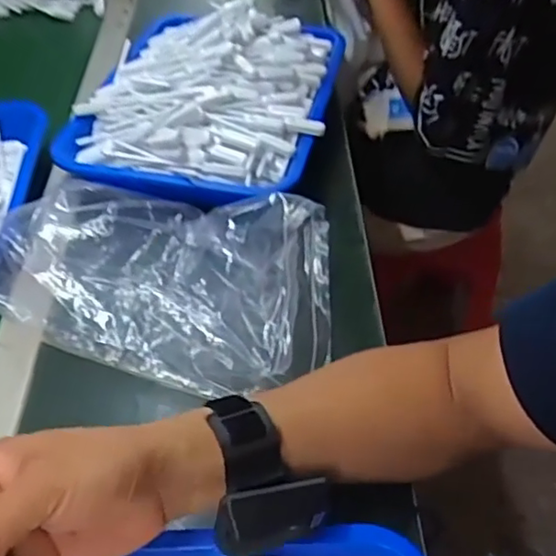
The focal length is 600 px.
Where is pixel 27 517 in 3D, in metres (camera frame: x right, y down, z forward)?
(-0.119, 0.113, 0.281)

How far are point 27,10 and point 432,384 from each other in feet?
2.903

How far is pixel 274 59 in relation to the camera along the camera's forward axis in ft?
2.407

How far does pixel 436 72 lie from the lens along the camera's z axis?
772 mm

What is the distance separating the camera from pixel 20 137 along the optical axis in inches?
27.98

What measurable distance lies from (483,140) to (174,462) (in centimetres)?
70.8

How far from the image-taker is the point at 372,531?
1.181 feet

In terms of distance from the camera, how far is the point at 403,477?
0.404m

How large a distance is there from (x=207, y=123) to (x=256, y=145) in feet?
0.199

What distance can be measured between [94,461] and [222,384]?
191 millimetres

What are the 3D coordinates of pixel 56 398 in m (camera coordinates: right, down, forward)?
(-0.199, 0.109, 0.542)

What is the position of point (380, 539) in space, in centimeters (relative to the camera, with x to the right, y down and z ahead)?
(6.2, 16.0, 35.7)

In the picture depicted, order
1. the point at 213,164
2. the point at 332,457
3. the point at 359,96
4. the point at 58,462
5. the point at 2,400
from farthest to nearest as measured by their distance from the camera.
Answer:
1. the point at 359,96
2. the point at 213,164
3. the point at 2,400
4. the point at 332,457
5. the point at 58,462

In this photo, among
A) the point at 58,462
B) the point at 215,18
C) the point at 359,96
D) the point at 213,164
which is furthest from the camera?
the point at 359,96

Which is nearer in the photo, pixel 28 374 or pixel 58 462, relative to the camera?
pixel 58 462

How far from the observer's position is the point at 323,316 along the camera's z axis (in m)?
0.539

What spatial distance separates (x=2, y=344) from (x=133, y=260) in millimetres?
139

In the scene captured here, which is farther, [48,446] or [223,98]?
[223,98]

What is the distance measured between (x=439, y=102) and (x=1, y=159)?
0.533m

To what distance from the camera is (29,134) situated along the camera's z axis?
70.9 centimetres

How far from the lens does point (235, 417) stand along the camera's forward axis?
35.4 cm

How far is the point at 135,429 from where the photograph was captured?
335mm

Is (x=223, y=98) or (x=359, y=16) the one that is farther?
(x=359, y=16)
